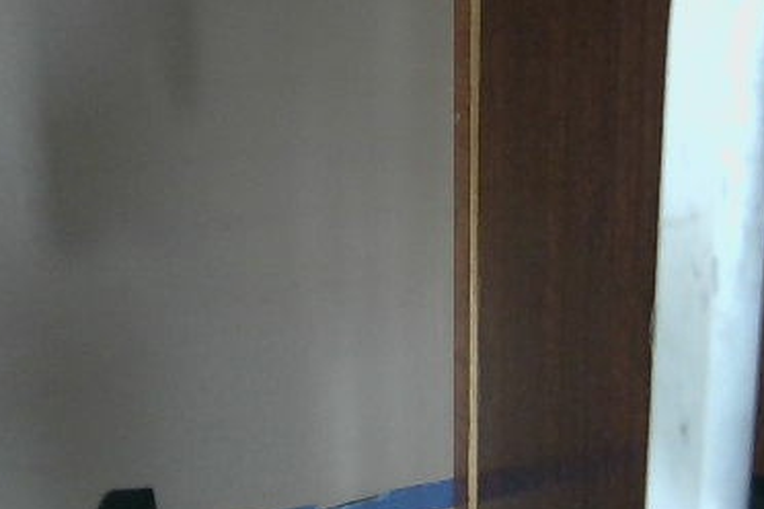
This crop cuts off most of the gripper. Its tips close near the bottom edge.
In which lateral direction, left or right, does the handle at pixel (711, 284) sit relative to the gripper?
Right
